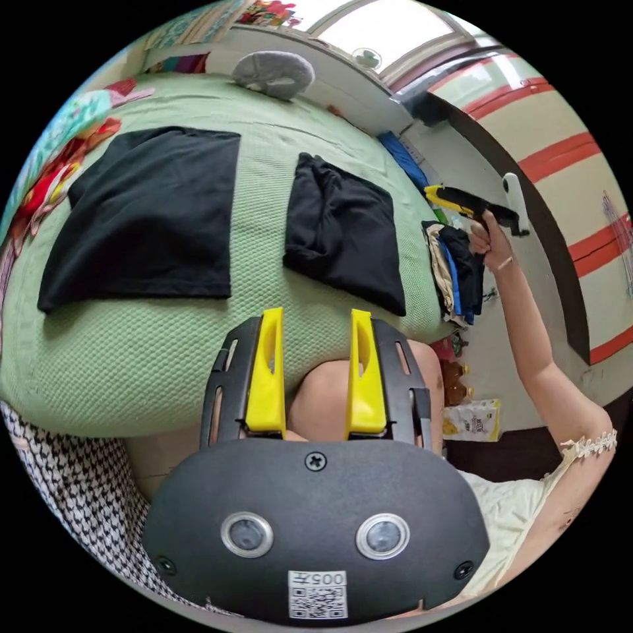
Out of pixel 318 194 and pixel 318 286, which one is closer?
pixel 318 286

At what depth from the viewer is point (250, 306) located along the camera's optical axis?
0.854 ft

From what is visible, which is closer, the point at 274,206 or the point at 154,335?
the point at 154,335

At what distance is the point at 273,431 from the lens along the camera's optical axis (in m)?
0.062

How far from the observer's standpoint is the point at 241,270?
0.259 m

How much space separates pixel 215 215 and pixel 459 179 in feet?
6.029

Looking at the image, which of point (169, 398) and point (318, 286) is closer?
point (169, 398)

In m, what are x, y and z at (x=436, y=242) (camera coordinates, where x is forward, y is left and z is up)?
(0.626, -0.466, 0.312)

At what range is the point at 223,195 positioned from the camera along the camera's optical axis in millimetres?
232

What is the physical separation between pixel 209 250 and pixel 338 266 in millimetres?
218

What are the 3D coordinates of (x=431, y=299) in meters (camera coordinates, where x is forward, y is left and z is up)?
(0.570, -0.381, 0.071)

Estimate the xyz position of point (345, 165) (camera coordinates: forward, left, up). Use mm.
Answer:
(532, -91, 565)

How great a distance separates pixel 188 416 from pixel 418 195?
1.579 meters

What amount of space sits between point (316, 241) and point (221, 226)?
177mm

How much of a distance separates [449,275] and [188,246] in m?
0.755

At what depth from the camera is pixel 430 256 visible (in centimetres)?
66.6

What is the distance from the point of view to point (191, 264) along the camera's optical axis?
0.201 m

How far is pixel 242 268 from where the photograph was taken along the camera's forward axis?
0.856ft

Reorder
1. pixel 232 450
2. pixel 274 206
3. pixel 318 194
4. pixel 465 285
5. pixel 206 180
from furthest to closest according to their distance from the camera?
1. pixel 465 285
2. pixel 318 194
3. pixel 274 206
4. pixel 206 180
5. pixel 232 450

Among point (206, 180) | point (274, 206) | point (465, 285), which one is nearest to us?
point (206, 180)

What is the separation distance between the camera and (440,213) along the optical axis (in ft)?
3.969

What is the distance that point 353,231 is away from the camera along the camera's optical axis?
385 mm

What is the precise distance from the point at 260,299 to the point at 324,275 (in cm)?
11.9
